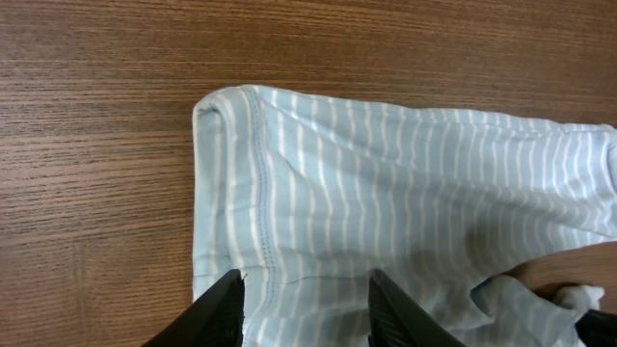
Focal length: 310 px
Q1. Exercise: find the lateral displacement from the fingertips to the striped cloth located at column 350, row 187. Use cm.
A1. Approximately 2 cm to the right.

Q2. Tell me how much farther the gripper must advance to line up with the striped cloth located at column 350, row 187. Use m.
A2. I'd say 0.08 m.

